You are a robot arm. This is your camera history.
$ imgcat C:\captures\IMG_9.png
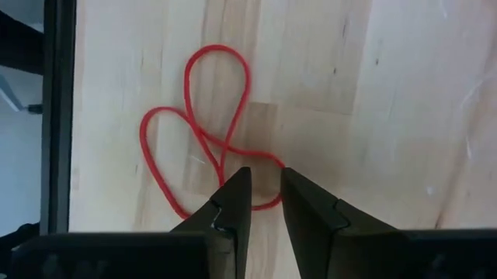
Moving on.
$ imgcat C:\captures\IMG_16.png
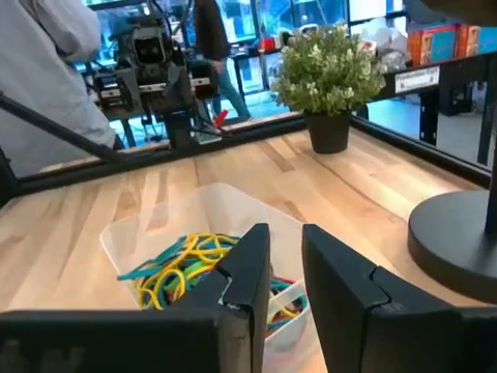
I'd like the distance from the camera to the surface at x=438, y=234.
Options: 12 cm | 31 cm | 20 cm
31 cm
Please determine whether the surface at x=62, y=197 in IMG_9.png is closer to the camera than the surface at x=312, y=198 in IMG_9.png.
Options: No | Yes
No
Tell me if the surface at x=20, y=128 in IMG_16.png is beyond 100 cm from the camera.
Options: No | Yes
No
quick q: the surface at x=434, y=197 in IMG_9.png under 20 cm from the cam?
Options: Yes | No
Yes
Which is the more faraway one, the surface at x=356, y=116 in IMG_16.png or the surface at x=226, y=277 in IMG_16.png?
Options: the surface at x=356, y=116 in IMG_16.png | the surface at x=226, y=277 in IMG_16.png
the surface at x=356, y=116 in IMG_16.png
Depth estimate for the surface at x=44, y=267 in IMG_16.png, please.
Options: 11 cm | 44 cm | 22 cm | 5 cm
44 cm
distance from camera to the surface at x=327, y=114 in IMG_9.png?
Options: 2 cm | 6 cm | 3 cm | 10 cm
10 cm
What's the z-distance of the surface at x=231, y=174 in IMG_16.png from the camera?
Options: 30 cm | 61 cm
61 cm
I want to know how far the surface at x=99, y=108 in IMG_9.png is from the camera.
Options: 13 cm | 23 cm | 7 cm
13 cm
